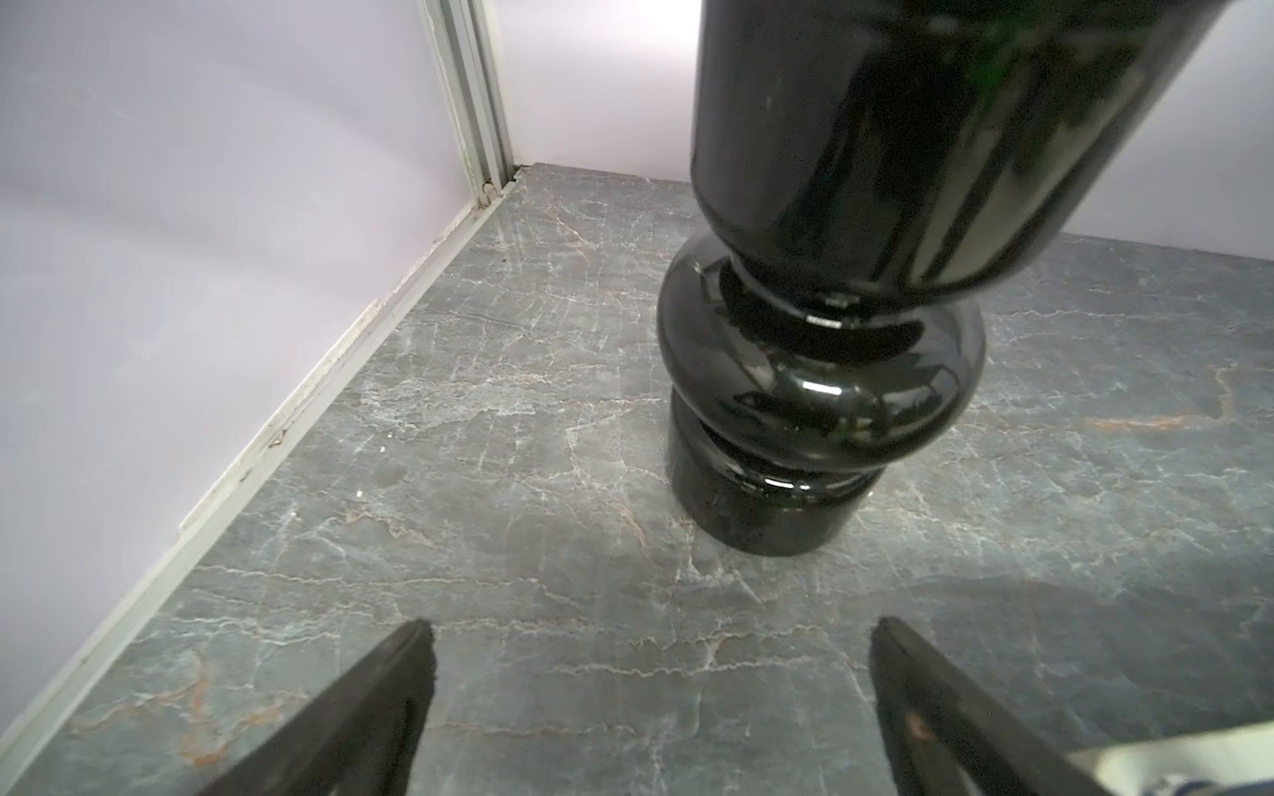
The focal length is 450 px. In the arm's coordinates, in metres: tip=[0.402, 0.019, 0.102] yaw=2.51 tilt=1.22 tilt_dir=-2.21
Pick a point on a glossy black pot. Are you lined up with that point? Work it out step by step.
Glossy black pot: pixel (820, 385)
Spot straight below the gripper: (639, 719)
Error right in the image ≈ 0.047 m
Error up in the image ≈ 0.056 m
Image right, in the arm's axes = (cos(yaw), sin(yaw)) = (cos(2.51), sin(2.51)) = (-0.807, 0.590)
Image up, in the arm's axes = (-sin(yaw), cos(yaw)) = (-0.590, -0.807)
Move = error right * image right + error up * image up = 0.047 * (-0.807, 0.590) + 0.056 * (-0.590, -0.807) = (-0.071, -0.017) m
Target = tip + move = (0.402, 0.019) + (-0.071, -0.017) = (0.331, 0.002) m
Length of the move = sqrt((-0.071)^2 + (-0.017)^2) = 0.073 m
Lined up (within 0.02 m)? 0.073 >= 0.02, so no
